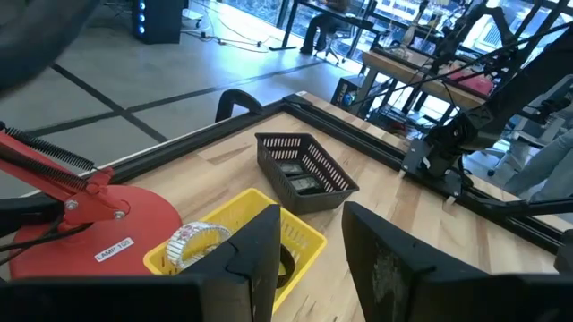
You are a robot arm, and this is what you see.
Input: Note to self: check how much farther the spot at (326, 88) is from the camera than the spot at (132, 92).
(A) 2.68 meters
(B) 1.36 meters
Output: B
Input: Guess how far the spot at (235, 66) is from the lens.
(A) 3.39 meters
(B) 2.35 meters
(C) 1.63 meters
(D) 1.13 meters
Output: A
Input: Tell me whether the spot at (129, 40) is closer to the camera than the spot at (281, 280).
(A) No
(B) Yes
Output: A
Input: How much larger is the depth of the spot at (158, 55) than that of the spot at (175, 254)?
(A) 1.75 meters
(B) 2.78 meters
Output: B
